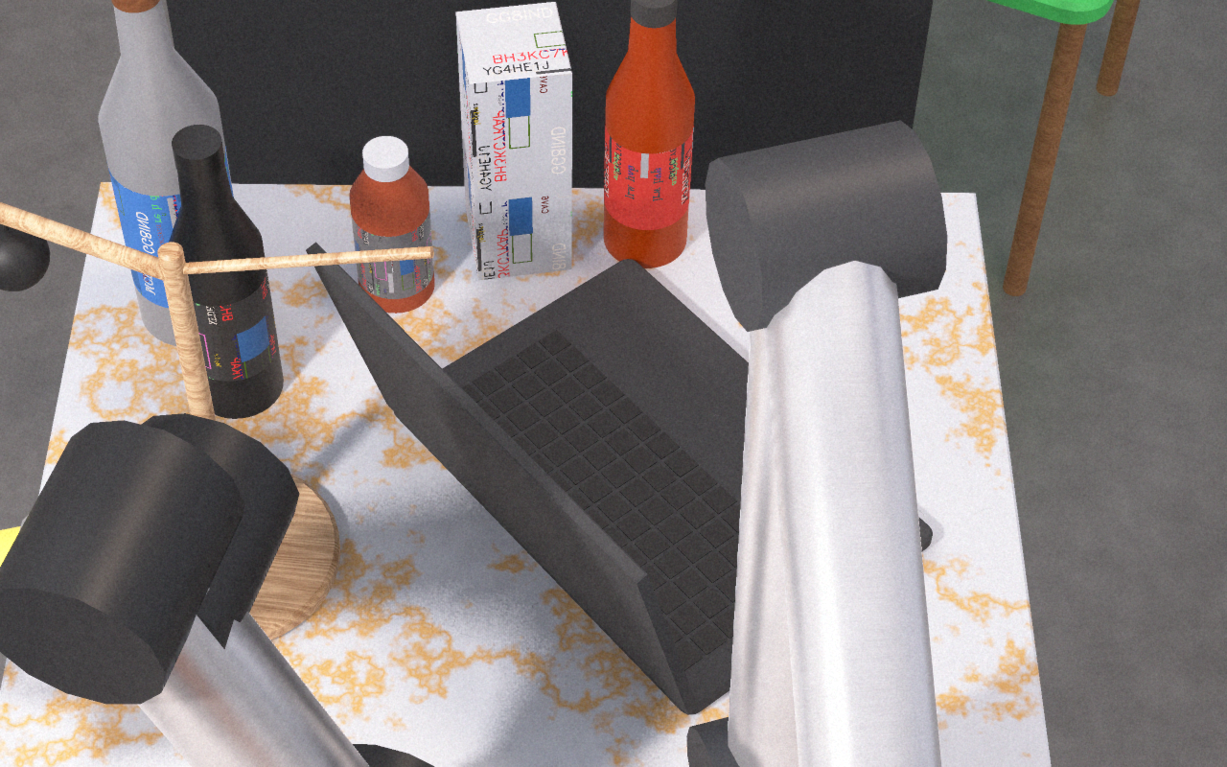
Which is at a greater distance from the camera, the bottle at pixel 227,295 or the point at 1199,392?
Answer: the point at 1199,392
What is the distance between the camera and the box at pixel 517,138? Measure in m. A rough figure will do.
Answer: Around 1.5m.
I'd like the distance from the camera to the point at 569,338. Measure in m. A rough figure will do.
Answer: The point at 569,338 sits about 1.6m away.
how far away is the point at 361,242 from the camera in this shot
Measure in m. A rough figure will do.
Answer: Its depth is about 1.6m.
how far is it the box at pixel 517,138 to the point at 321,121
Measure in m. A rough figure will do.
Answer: 0.6m or so.
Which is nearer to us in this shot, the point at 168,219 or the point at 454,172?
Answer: It's the point at 168,219.
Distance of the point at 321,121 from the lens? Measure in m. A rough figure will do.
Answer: Somewhere near 2.1m.
